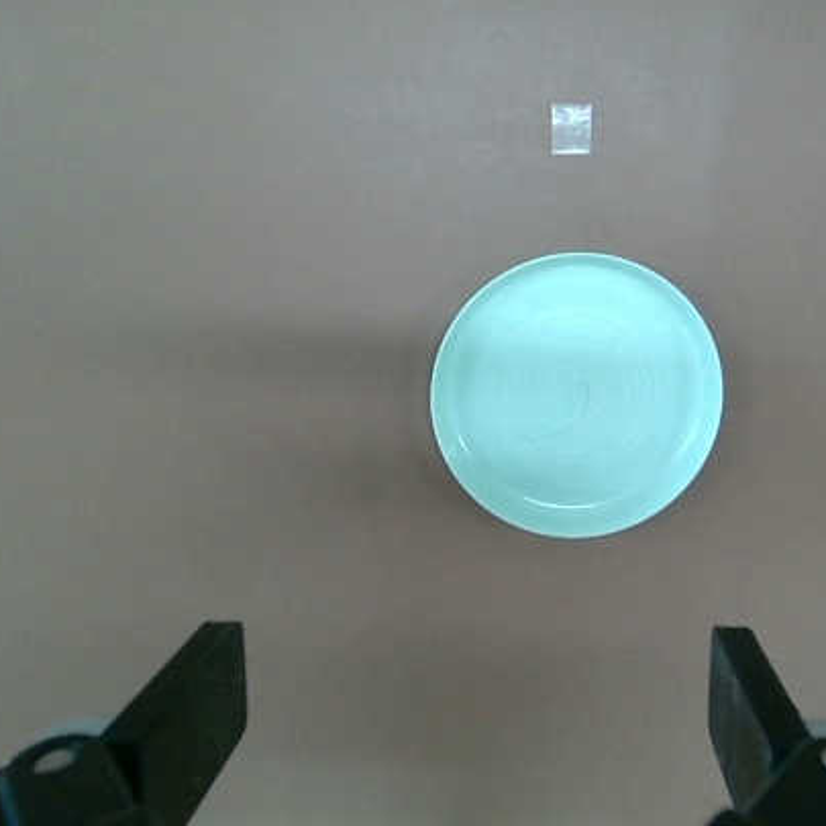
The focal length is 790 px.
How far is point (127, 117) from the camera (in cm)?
47.0
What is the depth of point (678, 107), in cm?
48.5
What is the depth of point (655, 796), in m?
0.567
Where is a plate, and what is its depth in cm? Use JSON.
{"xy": [576, 396], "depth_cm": 51.2}
